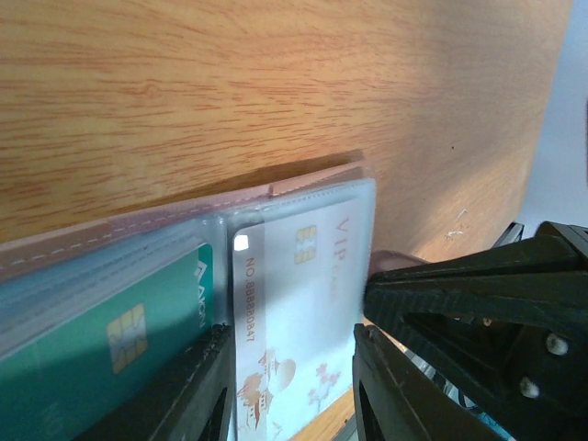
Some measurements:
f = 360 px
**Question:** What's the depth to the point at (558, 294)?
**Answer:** 115 millimetres

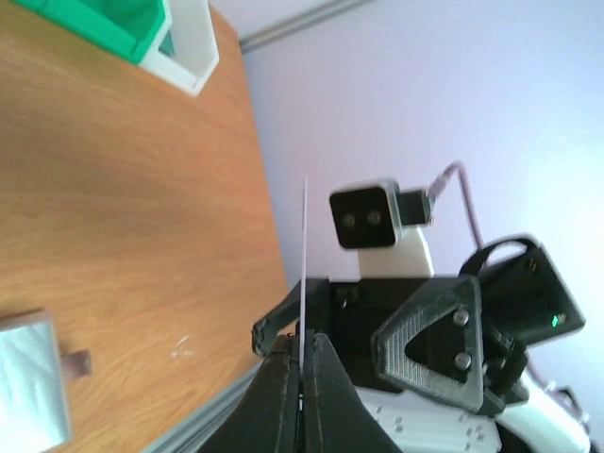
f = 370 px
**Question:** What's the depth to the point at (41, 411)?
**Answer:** 263 millimetres

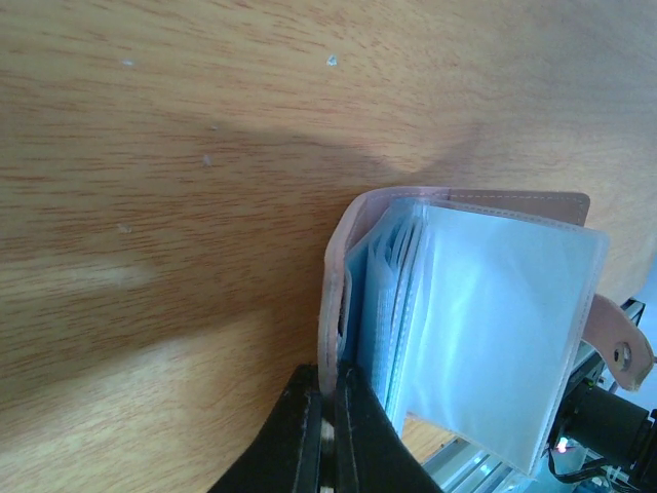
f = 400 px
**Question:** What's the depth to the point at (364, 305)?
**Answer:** 111 millimetres

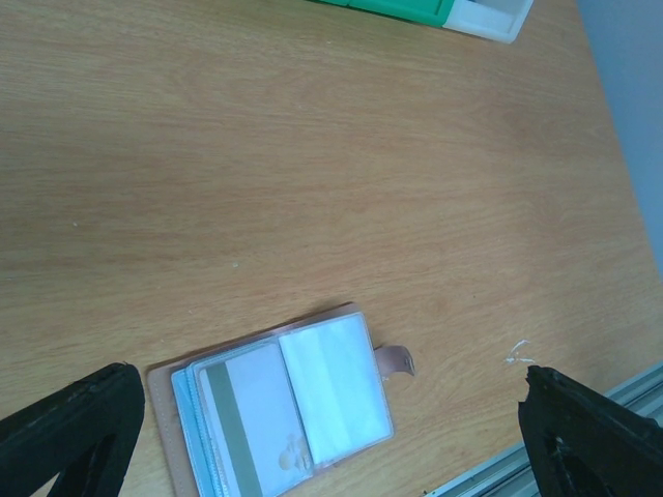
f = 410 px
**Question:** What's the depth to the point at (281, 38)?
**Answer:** 346 millimetres

